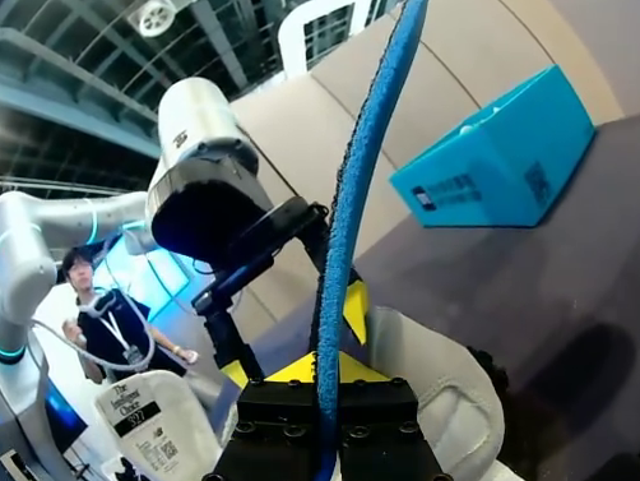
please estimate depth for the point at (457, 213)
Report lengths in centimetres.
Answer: 41.8
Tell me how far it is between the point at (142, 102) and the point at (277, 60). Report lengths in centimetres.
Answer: 326.4
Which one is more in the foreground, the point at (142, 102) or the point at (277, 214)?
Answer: point at (277, 214)
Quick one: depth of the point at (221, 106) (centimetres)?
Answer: 26.2
